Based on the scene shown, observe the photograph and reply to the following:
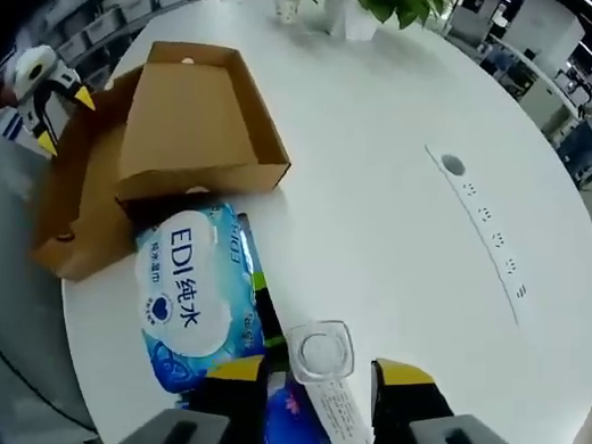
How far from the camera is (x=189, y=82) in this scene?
0.932 feet

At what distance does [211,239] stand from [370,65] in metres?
0.47

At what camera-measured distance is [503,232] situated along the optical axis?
25.3cm

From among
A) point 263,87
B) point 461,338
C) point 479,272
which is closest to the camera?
point 461,338

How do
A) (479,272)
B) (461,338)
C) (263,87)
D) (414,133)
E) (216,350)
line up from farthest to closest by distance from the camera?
(263,87)
(414,133)
(479,272)
(461,338)
(216,350)

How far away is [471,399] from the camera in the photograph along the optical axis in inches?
6.27

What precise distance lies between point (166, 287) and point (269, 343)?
0.333 ft

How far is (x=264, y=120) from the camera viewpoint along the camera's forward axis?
0.25 m

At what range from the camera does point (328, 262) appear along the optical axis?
0.23 m

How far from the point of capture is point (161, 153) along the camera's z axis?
20.6 cm

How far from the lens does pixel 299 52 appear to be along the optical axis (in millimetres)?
415

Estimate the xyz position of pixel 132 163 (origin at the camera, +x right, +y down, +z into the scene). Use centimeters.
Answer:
(-15.1, -5.8, 18.0)

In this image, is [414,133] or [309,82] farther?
[309,82]

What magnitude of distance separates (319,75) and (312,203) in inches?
10.66

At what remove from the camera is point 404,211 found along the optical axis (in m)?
0.26

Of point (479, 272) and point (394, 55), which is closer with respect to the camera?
point (479, 272)

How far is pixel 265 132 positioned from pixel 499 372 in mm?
404

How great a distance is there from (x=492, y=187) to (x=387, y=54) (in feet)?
1.31

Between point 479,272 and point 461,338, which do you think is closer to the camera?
point 461,338

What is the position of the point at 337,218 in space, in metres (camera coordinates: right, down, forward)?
(0.044, -0.004, 0.251)

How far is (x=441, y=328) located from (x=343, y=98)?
35.0 cm

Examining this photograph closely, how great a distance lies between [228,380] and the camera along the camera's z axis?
7.8 centimetres

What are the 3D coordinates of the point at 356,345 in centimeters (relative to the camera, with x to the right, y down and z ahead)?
(5.5, 11.4, 19.6)
